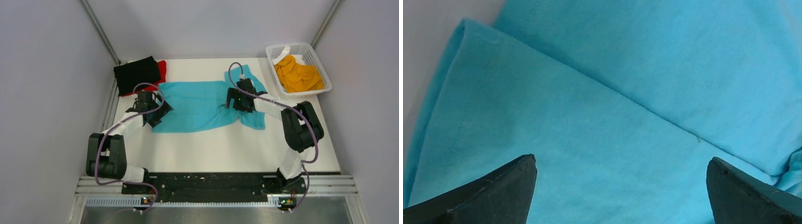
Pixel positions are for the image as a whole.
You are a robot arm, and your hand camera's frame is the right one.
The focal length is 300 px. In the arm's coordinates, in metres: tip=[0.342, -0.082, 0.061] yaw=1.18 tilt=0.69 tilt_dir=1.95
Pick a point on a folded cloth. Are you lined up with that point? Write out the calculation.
Folded cloth: pixel (610, 119)
Where the gripper would land if lowered straight down: (580, 131)
Error right in the image ≈ 0.023 m
Error up in the image ≈ 0.003 m
Image right, in the arm's axes = (cos(yaw), sin(yaw)) = (cos(1.18), sin(1.18)) = (0.381, 0.925)
Image up, in the arm's axes = (-sin(yaw), cos(yaw)) = (-0.925, 0.381)
Move = error right × image right + error up × image up = 0.023 × (0.381, 0.925) + 0.003 × (-0.925, 0.381) = (0.006, 0.022) m
Goal = tip + move = (0.342, -0.082) + (0.006, 0.022) = (0.348, -0.060) m
Distance to move = √(0.006² + 0.022²) = 0.023 m
Lined up (within 0.02 m)? 0.023 ≥ 0.02, so no
